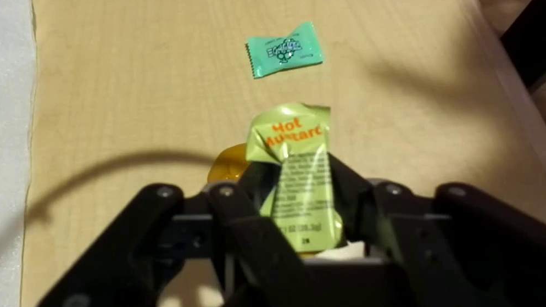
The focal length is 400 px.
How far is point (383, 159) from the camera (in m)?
0.285
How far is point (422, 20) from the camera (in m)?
0.336
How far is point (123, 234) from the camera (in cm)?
10.3
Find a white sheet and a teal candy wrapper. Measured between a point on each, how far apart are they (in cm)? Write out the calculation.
White sheet: pixel (5, 23), depth ≈ 34.7 cm
Teal candy wrapper: pixel (285, 50), depth ≈ 32.1 cm
Gap in the image plane ≈ 23.8 cm
Depth gap = 34.7 - 32.1 = 2.6 cm
Distance = sqrt(gap in the image plane^2 + depth gap^2) = sqrt(23.8^2 + 2.6^2) = 23.9 cm
